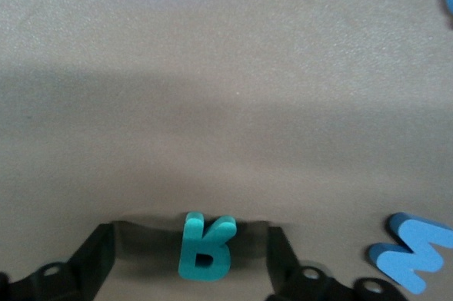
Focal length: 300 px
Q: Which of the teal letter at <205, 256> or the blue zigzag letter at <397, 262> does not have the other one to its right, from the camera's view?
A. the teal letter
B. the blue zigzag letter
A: B. the blue zigzag letter
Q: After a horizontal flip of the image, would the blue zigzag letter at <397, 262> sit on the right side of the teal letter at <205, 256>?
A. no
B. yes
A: A. no
